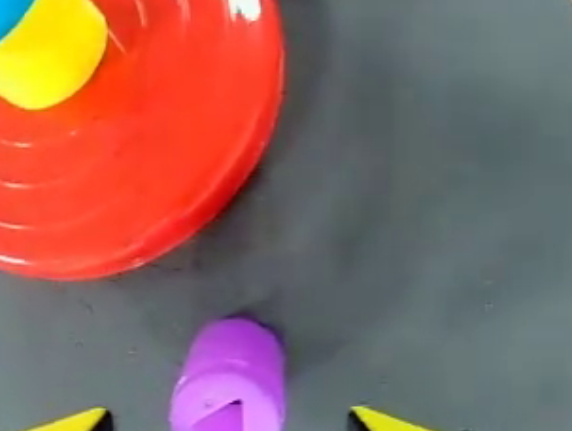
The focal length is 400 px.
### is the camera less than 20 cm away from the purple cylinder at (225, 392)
yep

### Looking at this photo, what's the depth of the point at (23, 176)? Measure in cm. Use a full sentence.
Seen from the camera, the point at (23, 176) lies at a depth of 11.9 cm.

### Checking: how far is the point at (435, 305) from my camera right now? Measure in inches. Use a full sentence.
Measured from the camera, the point at (435, 305) is 5.9 in away.

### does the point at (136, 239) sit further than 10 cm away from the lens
yep

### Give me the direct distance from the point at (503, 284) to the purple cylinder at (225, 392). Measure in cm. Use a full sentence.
Taking depth into account, the point at (503, 284) and the purple cylinder at (225, 392) are 12.5 cm apart.

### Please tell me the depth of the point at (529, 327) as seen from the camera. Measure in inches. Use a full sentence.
Along the camera's viewing axis, the point at (529, 327) is 5.9 in out.

